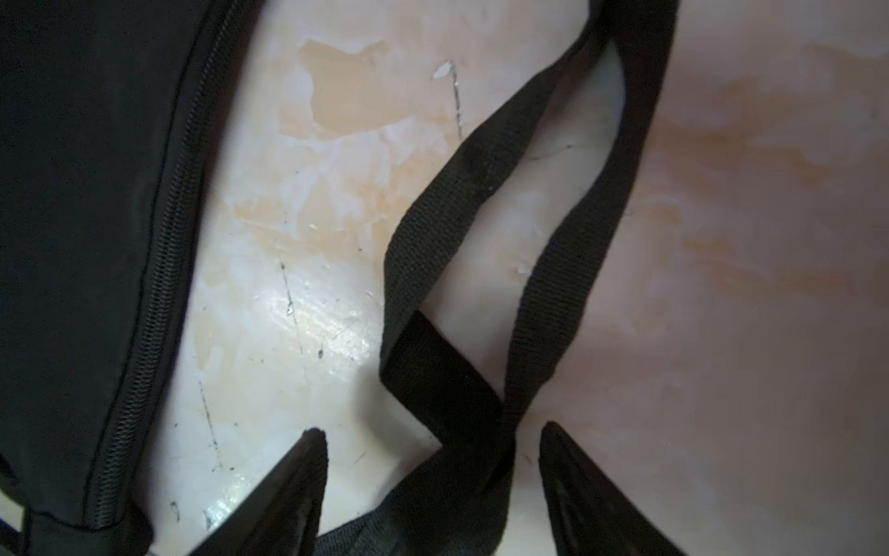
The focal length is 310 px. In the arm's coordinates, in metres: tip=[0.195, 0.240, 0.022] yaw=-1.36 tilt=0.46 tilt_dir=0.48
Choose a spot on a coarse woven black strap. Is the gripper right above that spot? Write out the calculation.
Coarse woven black strap: pixel (442, 512)
Spot straight below the gripper: (438, 428)
Error right in the image ≈ 0.002 m
Error up in the image ≈ -0.025 m
Image right, in the arm's axes = (cos(yaw), sin(yaw)) = (cos(-1.36), sin(-1.36)) = (0.209, -0.978)
Image up, in the arm's axes = (-sin(yaw), cos(yaw)) = (0.978, 0.209)
Move = error right × image right + error up × image up = 0.002 × (0.209, -0.978) + (-0.025) × (0.978, 0.209) = (-0.024, -0.007) m
New position = tip + move = (0.195, 0.240) + (-0.024, -0.007) = (0.171, 0.233) m
Length of the move = √((-0.024)² + (-0.007)²) = 0.025 m
Lined up (within 0.02 m)? 0.025 ≥ 0.02, so no
